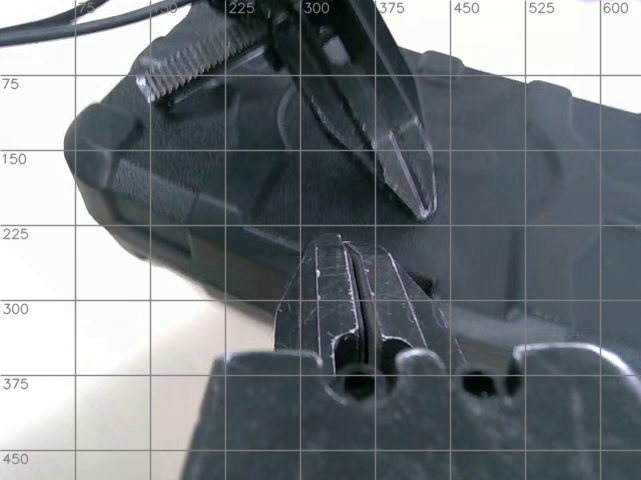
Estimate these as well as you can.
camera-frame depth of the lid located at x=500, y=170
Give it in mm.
about 140 mm

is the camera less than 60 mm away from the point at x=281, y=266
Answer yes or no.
no

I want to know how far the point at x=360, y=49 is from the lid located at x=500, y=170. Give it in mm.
about 66 mm

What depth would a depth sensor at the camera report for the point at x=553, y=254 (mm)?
about 121 mm

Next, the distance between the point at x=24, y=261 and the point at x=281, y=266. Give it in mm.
about 119 mm

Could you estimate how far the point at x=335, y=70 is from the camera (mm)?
about 116 mm

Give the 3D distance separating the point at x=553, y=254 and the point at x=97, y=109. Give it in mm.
about 155 mm

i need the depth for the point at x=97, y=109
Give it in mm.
about 132 mm

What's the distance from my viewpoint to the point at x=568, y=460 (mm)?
about 40 mm

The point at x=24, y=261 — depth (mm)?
about 162 mm

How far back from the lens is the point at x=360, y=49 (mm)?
about 117 mm

